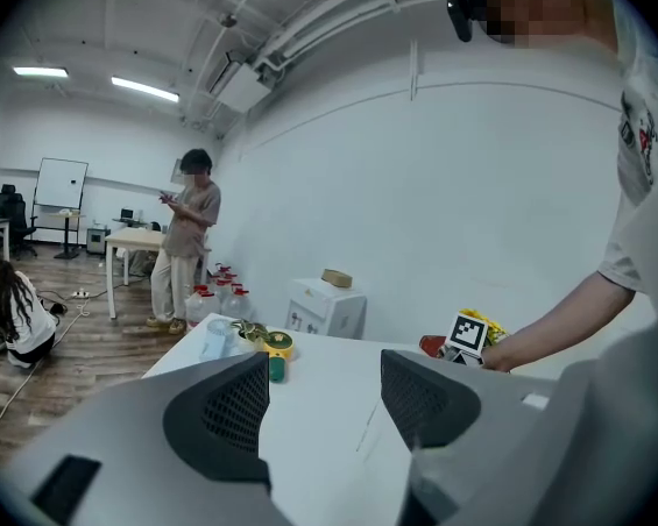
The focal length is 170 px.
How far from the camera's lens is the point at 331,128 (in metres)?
1.227

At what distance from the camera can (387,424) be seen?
262 mm

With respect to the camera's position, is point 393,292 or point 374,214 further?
point 374,214

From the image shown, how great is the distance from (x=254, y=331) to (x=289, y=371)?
125 millimetres

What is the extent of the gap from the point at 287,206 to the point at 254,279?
2.751ft

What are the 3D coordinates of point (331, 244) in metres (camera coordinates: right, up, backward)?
(0.015, 0.118, -1.144)

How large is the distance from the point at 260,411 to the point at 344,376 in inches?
14.99

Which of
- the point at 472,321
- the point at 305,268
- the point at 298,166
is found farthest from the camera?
the point at 298,166

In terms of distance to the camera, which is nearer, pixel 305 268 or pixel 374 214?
pixel 374 214

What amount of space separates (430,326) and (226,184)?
11.522 feet

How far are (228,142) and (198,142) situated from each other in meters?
0.830

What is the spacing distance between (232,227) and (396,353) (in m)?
2.690

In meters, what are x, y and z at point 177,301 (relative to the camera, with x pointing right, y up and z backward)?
(-1.286, -0.331, -1.213)

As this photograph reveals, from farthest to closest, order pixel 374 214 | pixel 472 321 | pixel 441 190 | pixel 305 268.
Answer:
pixel 305 268 → pixel 374 214 → pixel 441 190 → pixel 472 321

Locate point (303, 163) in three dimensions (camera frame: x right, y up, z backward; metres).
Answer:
(-0.221, 0.864, -1.404)

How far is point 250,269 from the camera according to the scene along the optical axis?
183.1cm

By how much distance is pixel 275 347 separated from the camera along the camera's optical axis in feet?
1.255

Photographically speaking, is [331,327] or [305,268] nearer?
[331,327]

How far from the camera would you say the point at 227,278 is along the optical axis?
67.14 inches

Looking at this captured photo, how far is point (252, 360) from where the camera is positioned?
0.253ft

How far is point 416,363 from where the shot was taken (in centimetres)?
7.0

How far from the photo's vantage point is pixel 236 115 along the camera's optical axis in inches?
105.88

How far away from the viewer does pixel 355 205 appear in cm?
104.3
